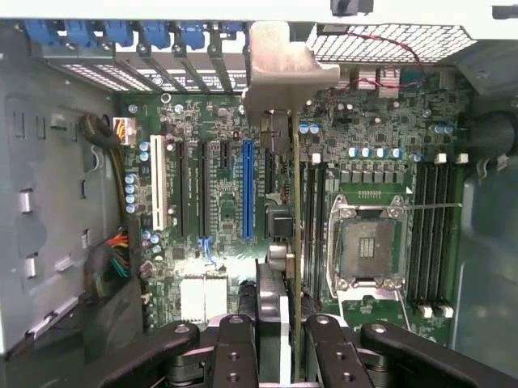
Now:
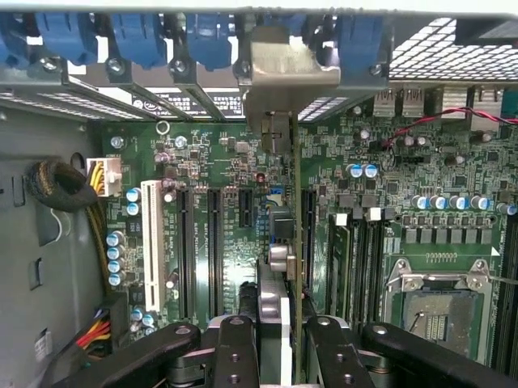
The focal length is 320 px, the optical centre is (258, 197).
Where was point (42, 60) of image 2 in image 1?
[103, 44]
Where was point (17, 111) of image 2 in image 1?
[75, 79]
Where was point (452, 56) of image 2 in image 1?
[345, 44]
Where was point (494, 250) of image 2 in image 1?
[408, 189]
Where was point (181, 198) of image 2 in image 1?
[179, 148]
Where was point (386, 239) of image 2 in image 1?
[328, 180]
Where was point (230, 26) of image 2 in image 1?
[203, 26]
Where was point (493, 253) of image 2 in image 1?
[407, 191]
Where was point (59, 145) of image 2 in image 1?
[95, 107]
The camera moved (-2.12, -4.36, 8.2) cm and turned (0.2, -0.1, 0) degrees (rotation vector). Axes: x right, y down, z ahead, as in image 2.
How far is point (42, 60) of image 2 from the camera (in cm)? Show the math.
Match in image 1: (103, 44)
Lens distortion: small
With the camera's turn undone = (103, 44) rotated by (-0.2, 0.1, 0) degrees = (104, 45)
Parallax in x = 104 - 42 = 62 px
Pixels from centre = 104 - 258 = -154 px
Depth = (focal length × move right - pixels from centre × move ahead) / parallax = (320 × (-2.12) - (-154) × 8.2) / 62 = (-678.4 - (-1262.8)) / 62 = 584.4 / 62 = 9.4 cm
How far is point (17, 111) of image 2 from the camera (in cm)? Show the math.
Match in image 1: (75, 79)
Lens distortion: small
With the camera's turn undone = (75, 79) rotated by (-0.2, 0.1, 0) degrees = (76, 80)
Parallax in x = 76 - 17 = 59 px
Pixels from centre = 76 - 258 = -182 px
Depth = (focal length × move right - pixels from centre × move ahead) / parallax = (320 × (-2.12) - (-182) × 8.2) / 59 = (-678.4 - (-1492.4)) / 59 = 814 / 59 = 13.8 cm
